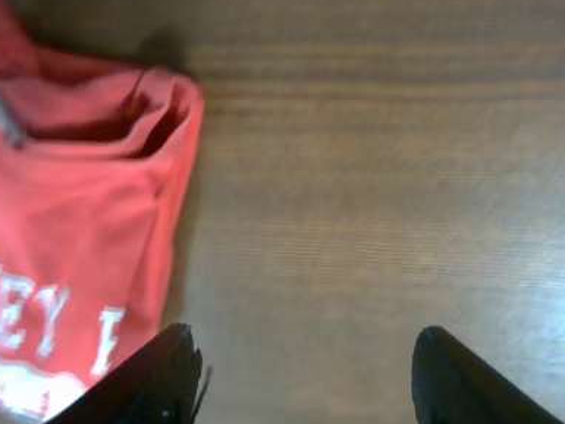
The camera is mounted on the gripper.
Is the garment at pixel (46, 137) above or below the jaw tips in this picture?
above
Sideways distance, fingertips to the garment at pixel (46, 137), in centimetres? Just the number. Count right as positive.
-13.3
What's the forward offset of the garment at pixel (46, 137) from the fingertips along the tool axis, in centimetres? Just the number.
15.6
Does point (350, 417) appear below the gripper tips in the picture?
yes
